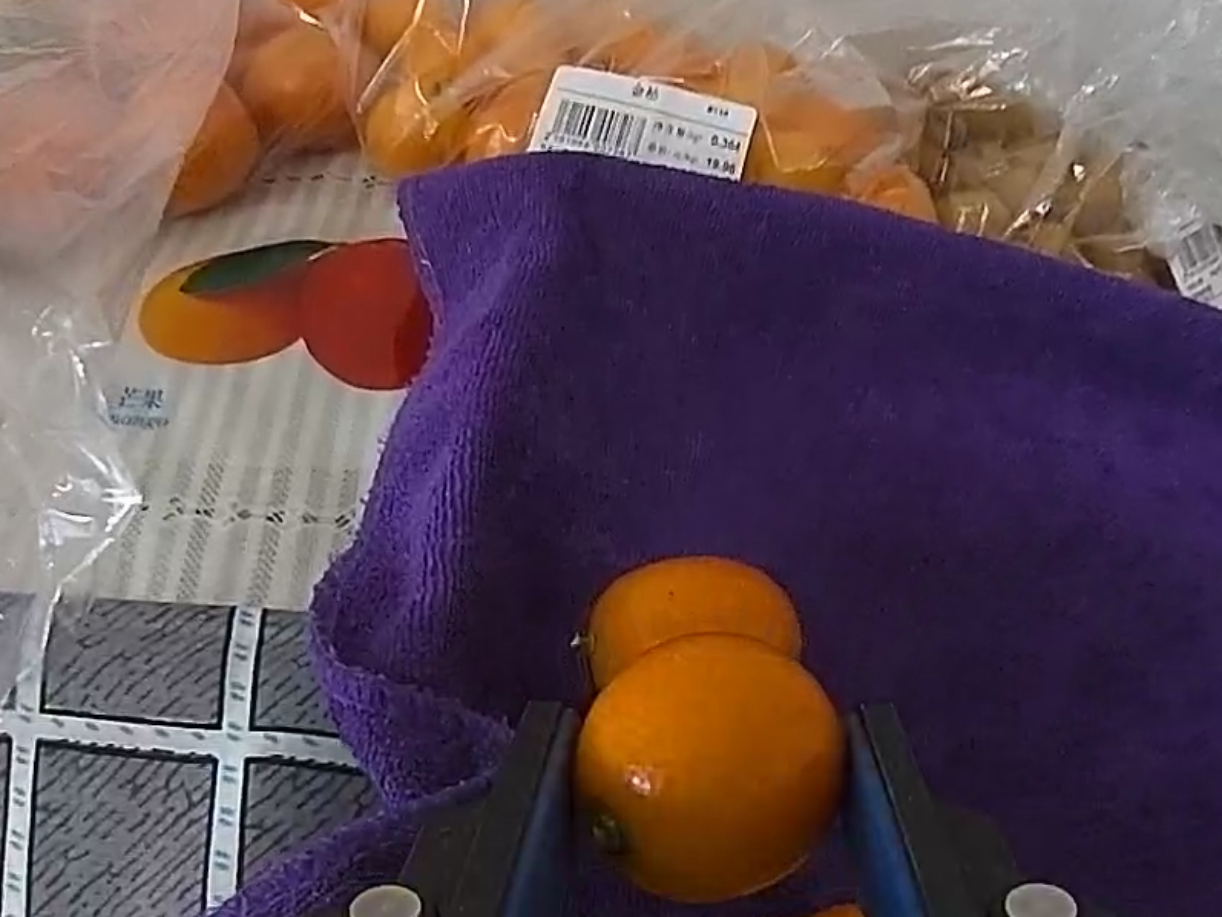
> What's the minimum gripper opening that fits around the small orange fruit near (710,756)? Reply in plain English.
About 1.2 inches across.
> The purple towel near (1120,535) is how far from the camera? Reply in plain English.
Roughly 8.6 inches from the viewpoint.
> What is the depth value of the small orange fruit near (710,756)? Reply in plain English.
Roughly 4.0 inches.
